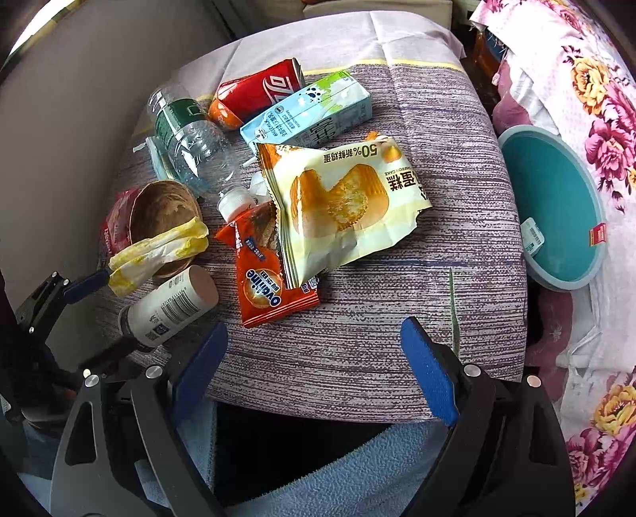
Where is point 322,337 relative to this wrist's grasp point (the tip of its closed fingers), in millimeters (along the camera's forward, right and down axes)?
(62, 5, 28)

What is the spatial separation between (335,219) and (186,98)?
0.787ft

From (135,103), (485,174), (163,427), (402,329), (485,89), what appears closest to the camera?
(163,427)

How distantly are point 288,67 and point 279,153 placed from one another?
128 mm

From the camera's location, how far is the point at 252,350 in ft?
0.669

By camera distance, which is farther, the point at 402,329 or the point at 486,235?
the point at 486,235

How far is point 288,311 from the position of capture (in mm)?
186

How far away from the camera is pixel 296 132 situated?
0.194 m

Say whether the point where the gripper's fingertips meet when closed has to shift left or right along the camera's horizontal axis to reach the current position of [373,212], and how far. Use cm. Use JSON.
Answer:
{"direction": "right", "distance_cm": 3.9}

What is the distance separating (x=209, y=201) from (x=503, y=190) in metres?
0.302

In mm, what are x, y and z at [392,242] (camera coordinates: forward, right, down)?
(158, 52, -9)

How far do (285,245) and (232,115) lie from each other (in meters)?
0.168

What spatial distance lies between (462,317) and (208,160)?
26.3cm

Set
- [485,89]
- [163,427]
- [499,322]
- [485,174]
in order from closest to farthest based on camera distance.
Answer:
1. [163,427]
2. [499,322]
3. [485,174]
4. [485,89]

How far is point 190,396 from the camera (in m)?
0.071

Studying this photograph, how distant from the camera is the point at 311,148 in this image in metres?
0.220

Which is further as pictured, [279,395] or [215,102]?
[215,102]

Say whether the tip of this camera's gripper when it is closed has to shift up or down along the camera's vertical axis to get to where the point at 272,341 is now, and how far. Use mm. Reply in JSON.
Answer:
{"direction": "down", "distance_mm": 37}

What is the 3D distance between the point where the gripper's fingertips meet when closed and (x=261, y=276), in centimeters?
7.4

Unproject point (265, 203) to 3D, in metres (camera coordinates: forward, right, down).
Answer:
(0.200, -0.041, -0.045)

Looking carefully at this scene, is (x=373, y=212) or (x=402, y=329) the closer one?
(x=402, y=329)

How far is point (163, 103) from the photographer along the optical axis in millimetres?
206

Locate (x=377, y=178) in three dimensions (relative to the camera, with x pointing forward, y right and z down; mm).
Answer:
(158, 44, -53)

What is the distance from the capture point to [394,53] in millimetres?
223

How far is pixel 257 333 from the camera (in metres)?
0.206

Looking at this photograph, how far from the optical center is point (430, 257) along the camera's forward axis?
0.179 meters

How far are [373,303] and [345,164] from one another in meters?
0.106
